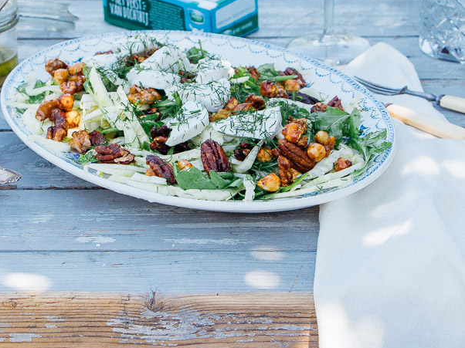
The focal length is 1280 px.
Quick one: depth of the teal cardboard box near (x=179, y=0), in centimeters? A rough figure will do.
roughly 110 cm

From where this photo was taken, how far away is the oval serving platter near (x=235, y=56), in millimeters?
roughly 1034 mm

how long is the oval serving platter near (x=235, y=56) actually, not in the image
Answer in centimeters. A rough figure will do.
roughly 30 cm

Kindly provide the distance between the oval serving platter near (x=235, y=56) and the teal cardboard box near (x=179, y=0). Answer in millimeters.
roughly 95 mm

